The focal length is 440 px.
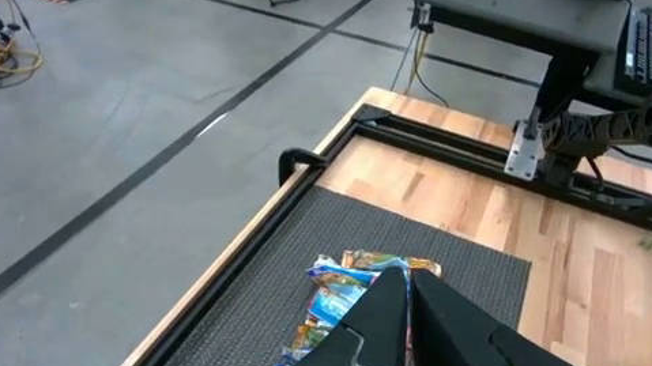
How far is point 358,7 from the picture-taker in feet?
11.402

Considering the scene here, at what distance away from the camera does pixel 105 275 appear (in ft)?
5.234

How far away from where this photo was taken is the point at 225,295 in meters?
0.567

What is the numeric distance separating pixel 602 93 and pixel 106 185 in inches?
72.98

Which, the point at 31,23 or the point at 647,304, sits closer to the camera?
the point at 647,304

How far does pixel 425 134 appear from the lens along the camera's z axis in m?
0.828

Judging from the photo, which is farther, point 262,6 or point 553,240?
point 262,6

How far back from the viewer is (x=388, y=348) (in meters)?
0.064

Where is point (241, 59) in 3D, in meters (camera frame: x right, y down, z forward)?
(-0.508, -0.754, 2.805)

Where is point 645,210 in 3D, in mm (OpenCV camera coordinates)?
(511, 42, 653)

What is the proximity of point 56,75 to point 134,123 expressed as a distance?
0.691m

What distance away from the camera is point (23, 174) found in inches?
78.81

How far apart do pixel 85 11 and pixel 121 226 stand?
2157 mm

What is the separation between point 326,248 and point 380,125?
12.37 inches

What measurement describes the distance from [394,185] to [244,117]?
172.8 cm

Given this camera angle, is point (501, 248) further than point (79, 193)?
No

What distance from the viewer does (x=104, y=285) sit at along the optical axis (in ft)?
5.133

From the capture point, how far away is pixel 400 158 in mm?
785

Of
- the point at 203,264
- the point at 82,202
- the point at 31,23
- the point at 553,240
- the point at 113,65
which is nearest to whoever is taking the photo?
the point at 553,240

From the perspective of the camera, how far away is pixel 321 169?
0.746m

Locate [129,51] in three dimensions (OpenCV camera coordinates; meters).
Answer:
(-1.185, -0.800, 2.848)

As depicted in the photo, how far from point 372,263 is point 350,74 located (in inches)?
88.46

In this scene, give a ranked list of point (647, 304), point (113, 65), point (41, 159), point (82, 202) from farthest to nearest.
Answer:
point (113, 65)
point (41, 159)
point (82, 202)
point (647, 304)
